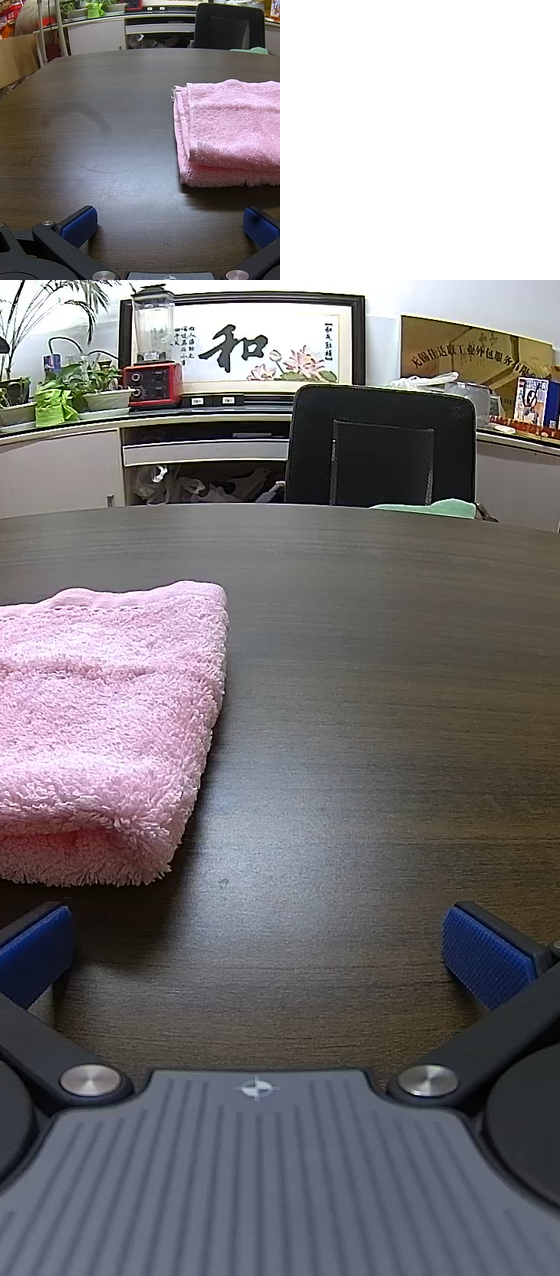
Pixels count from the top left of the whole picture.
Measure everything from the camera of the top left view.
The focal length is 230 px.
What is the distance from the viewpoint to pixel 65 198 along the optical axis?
17.0 centimetres

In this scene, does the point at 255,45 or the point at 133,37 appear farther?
the point at 133,37

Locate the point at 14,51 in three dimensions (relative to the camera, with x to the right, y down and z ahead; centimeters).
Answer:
(-89.1, -62.1, 130.4)

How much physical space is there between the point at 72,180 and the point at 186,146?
4.05 inches

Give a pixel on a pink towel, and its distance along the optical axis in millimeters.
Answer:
(251, 133), 188 millimeters

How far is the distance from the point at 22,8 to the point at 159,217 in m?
2.008

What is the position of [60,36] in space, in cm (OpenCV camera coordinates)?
(-51.8, -64.7, 125.4)

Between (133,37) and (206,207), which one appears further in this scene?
(133,37)

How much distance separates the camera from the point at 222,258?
11.7 centimetres

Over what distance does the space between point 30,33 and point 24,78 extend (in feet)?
1.410

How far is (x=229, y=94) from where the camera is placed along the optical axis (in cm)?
25.6

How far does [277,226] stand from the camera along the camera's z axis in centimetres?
8.6

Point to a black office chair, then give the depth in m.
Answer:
(230, 27), 1.166 m

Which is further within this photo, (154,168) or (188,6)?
(188,6)

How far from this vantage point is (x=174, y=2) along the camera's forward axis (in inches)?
67.23

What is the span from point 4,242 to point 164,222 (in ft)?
0.337

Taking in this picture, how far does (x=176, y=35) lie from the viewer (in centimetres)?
159.3

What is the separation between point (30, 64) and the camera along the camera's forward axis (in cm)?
151.4

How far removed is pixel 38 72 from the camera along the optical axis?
0.511 meters

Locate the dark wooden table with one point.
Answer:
(81, 121)
